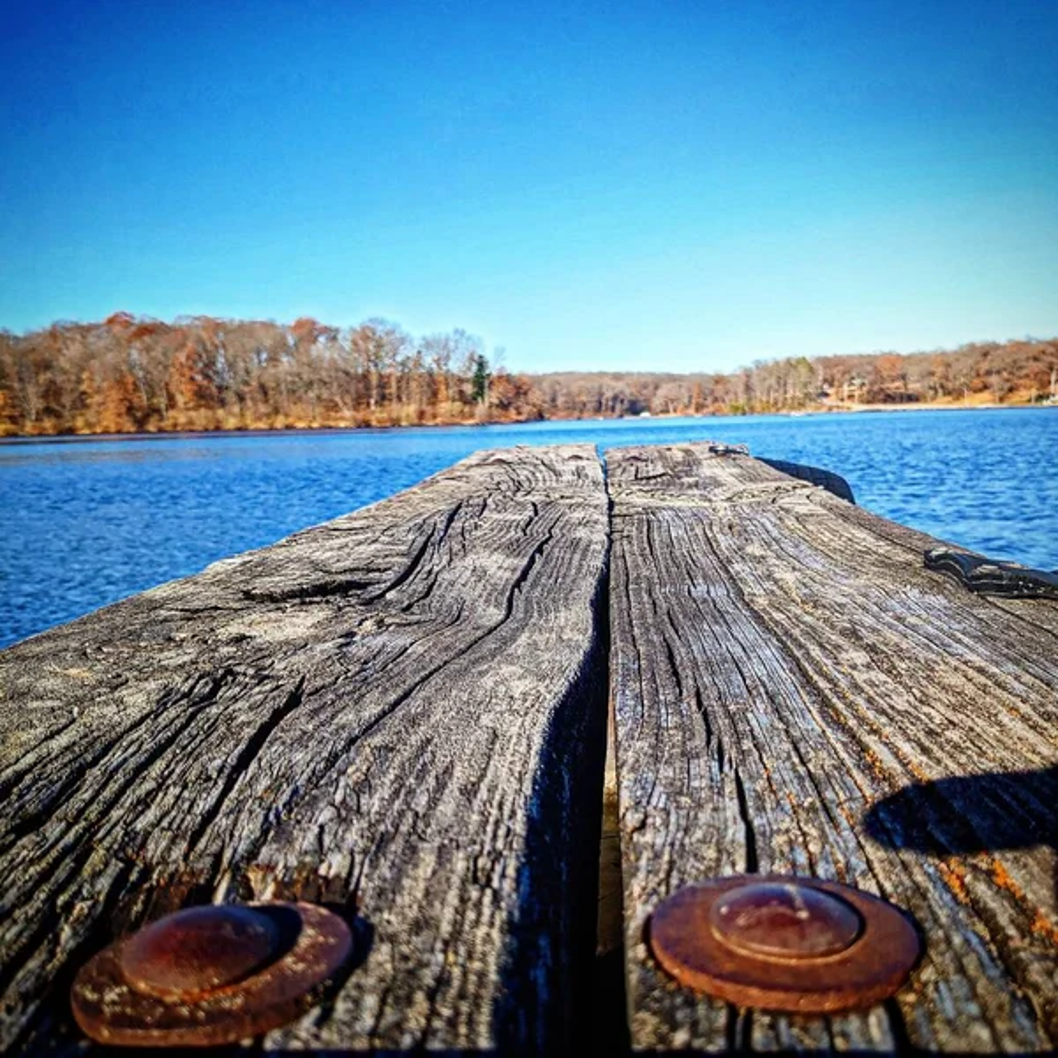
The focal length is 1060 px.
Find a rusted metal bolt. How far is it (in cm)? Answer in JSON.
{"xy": [208, 974], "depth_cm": 16.3}
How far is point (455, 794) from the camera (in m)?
0.224
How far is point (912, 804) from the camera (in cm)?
21.5
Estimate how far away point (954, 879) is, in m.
0.187
